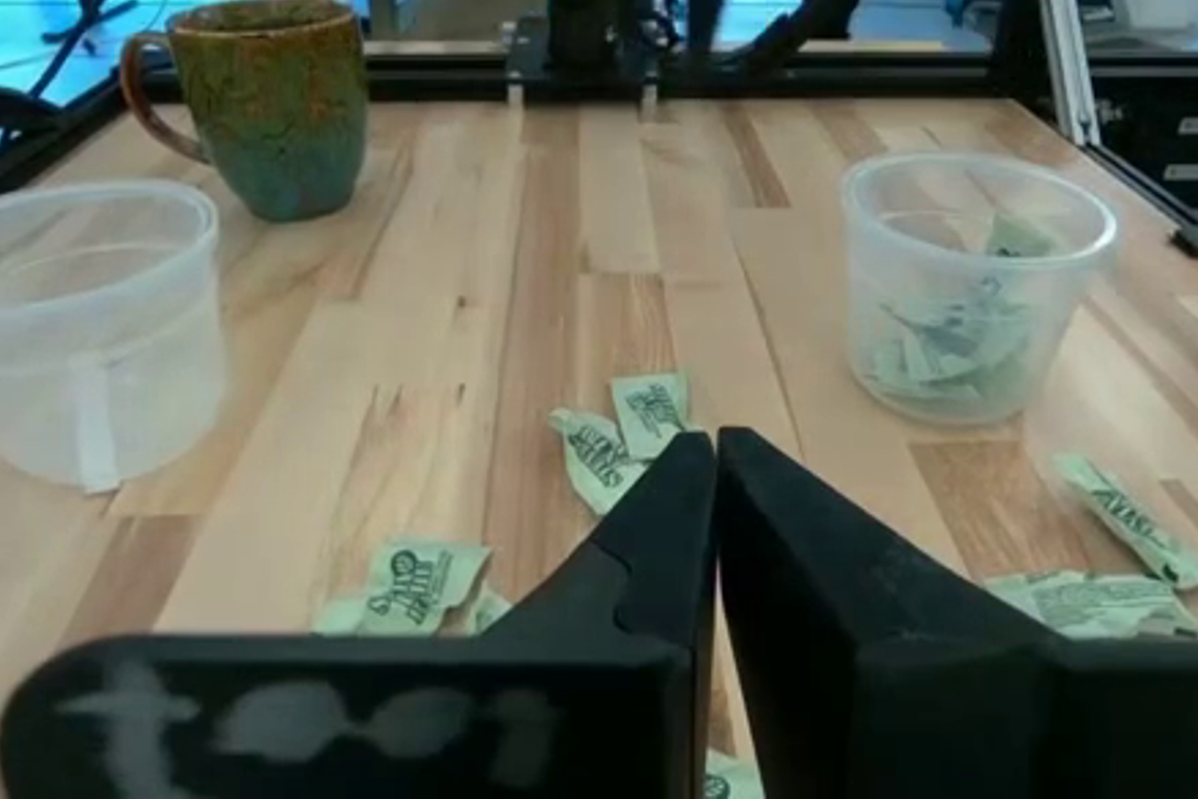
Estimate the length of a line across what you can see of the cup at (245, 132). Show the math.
Physical size ≈ 12.7 cm
Endpoints: (239, 1), (249, 209)
Size in pixels = sqrt((249 - 239)^2 + (209 - 1)^2) = 208 px
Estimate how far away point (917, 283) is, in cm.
34.5
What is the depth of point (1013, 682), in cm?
4.0
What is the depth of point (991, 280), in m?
0.328
